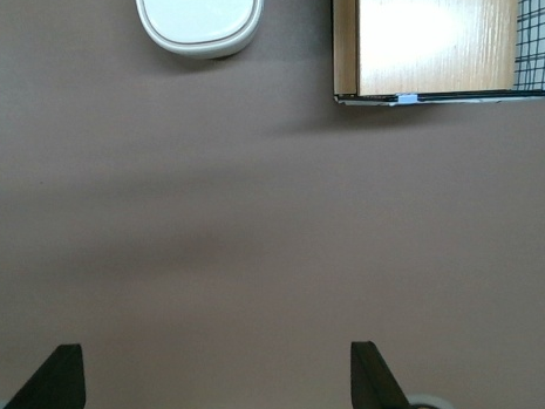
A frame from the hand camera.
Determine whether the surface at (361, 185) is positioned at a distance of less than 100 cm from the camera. yes
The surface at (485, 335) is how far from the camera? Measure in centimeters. 69.0 cm
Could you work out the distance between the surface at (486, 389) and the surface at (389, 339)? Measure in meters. 0.173 m
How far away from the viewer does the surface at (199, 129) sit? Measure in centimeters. 61.0 cm
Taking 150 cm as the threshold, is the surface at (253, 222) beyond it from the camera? no
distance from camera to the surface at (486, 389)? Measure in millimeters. 710 mm
